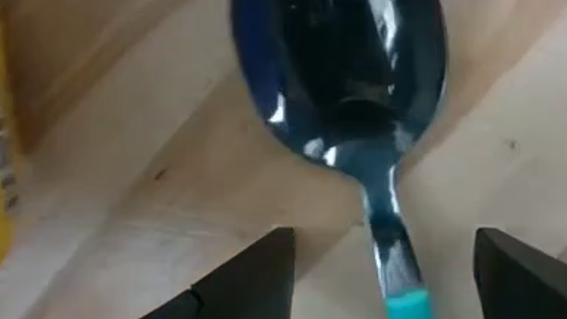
The z-distance from the camera to the teal-handled spoon near (349, 87) is 92 millimetres.
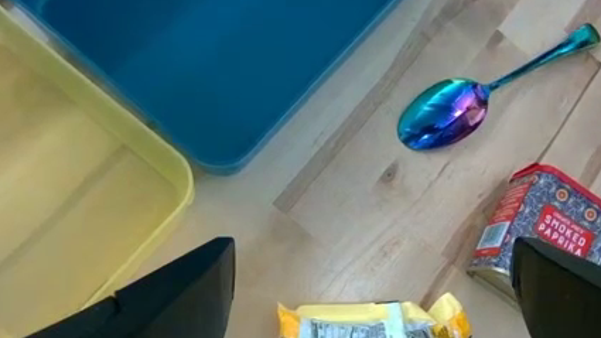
The z-distance from the camera to pixel (509, 26) is 354 millimetres.
